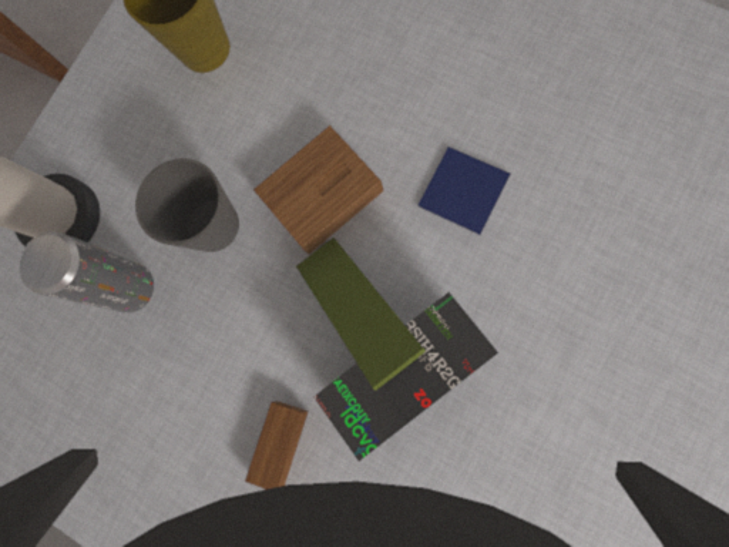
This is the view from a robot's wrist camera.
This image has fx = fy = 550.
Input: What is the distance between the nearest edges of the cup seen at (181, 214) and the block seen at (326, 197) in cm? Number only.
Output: 2.5
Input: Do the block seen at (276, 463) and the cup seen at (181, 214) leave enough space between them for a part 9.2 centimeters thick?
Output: yes
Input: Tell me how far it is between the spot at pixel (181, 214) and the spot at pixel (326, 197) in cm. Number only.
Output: 15.6
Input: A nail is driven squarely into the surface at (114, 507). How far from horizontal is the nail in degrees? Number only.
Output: 90
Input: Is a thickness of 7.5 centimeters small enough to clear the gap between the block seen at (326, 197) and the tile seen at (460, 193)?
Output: no
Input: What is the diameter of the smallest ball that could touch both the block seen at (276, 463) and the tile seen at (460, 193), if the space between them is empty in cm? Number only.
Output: 23.0
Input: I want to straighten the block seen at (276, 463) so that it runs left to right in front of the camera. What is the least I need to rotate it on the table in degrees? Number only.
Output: 72
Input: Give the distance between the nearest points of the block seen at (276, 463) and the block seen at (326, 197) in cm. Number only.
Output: 14.8
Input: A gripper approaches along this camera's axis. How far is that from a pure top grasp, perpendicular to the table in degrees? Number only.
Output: 13
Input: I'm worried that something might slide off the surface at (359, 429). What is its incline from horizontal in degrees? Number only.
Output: 0
